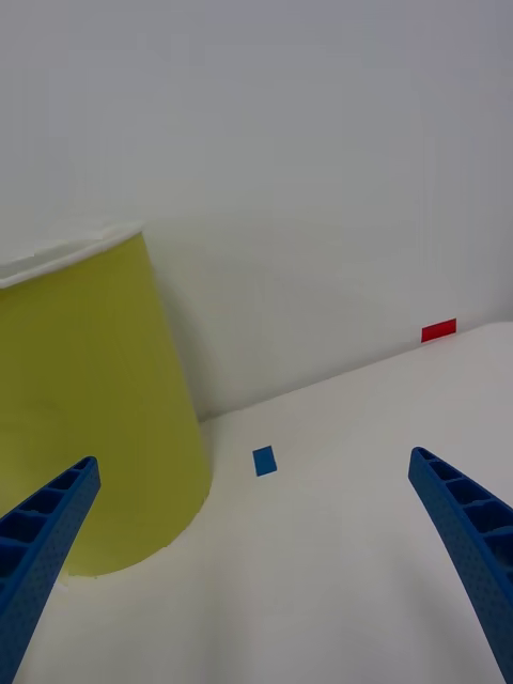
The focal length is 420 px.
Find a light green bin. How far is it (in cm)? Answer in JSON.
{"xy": [96, 416], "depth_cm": 26.9}
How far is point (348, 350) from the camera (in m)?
0.486
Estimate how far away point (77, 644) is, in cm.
27.5
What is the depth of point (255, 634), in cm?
24.9
